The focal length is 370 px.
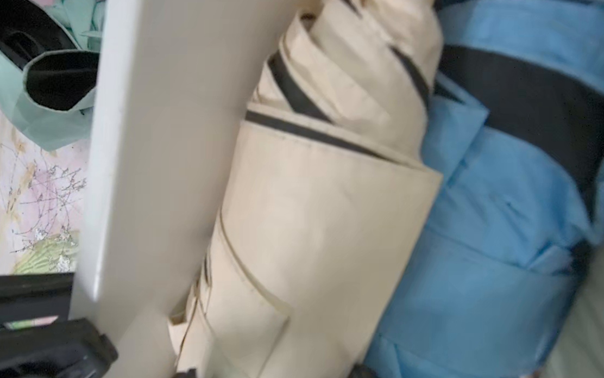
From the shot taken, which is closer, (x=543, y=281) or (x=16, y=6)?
(x=543, y=281)

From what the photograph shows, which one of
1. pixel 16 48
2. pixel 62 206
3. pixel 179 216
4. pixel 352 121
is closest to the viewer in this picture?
pixel 352 121

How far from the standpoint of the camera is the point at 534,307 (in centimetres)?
10.2

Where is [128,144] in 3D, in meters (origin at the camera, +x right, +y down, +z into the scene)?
(-0.042, -0.010, 0.085)

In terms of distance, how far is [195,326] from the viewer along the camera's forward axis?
0.354 feet

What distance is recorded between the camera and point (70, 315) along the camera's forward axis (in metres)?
0.098

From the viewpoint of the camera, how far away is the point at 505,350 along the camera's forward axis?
104mm

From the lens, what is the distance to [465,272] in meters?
0.097

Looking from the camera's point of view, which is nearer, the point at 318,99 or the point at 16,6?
the point at 318,99

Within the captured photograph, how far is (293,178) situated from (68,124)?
9.44 inches

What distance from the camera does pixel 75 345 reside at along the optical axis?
92mm

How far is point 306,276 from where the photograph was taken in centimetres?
8.6

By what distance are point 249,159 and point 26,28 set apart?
22.9cm

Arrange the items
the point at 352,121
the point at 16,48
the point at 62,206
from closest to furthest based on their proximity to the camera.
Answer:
the point at 352,121
the point at 16,48
the point at 62,206

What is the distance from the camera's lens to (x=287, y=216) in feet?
0.283

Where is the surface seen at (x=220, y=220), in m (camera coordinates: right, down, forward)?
(-0.024, 0.008, 0.104)

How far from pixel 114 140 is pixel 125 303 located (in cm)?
4.6

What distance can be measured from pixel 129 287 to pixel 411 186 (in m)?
0.080

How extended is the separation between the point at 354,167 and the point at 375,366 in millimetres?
53

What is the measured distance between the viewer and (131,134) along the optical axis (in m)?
0.084

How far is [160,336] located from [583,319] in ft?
0.397

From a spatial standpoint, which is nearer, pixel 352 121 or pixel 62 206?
pixel 352 121

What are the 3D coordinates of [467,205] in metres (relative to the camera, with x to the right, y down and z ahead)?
(0.041, 0.004, 0.095)
